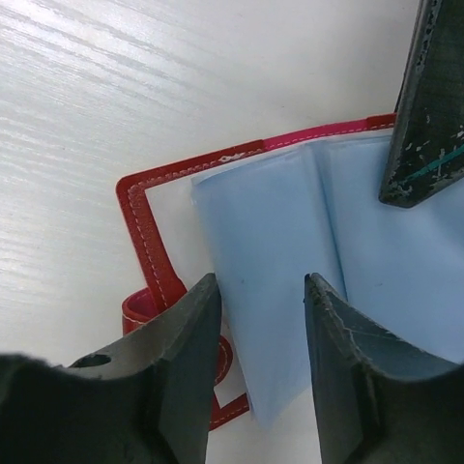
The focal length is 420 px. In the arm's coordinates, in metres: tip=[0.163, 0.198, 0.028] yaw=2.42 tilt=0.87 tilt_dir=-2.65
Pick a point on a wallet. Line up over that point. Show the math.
Wallet: pixel (159, 210)
Where the gripper would land: (256, 277)
Offset right in the image: about -0.032 m
Offset up in the image: about 0.025 m
Image right, in the arm's axes = (cos(yaw), sin(yaw)) = (cos(2.42), sin(2.42)) = (-0.751, 0.661)
Image up, in the arm's axes = (-sin(yaw), cos(yaw)) = (-0.661, -0.751)
Move = offset right * image right + offset up * image up = -0.032 * (-0.751, 0.661) + 0.025 * (-0.661, -0.751) = (0.008, -0.040) m
Goal = tip + move = (0.163, 0.198) + (0.008, -0.040) = (0.171, 0.158) m
Length of the move = sqrt(0.008^2 + (-0.040)^2) = 0.041 m
Lined up before moving (within 0.02 m)? 0.041 >= 0.02, so no
